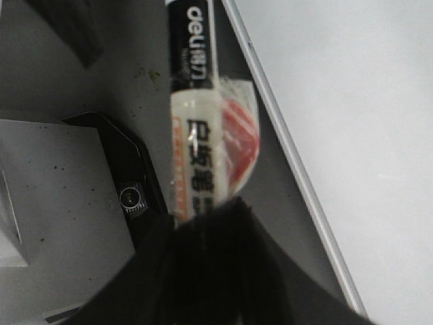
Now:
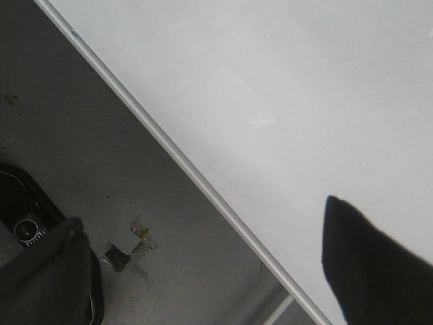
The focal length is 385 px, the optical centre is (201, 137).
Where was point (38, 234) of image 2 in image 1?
[138, 205]
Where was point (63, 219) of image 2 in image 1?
[161, 198]
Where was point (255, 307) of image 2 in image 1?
out of view
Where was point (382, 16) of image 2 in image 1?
out of view
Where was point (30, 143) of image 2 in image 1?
[156, 119]
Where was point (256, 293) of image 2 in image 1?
out of view
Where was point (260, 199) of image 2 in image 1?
[390, 282]
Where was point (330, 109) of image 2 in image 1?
out of view
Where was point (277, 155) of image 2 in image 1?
[432, 246]
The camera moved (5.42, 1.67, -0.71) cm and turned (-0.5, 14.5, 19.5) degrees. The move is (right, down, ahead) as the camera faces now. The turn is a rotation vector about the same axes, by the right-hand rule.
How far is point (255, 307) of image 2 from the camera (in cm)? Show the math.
Match in image 1: out of view, so can't triangulate
Estimated depth ≈ 110.8 cm
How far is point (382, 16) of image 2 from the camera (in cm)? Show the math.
Match in image 1: out of view, so can't triangulate
Estimated depth ≈ 29.1 cm
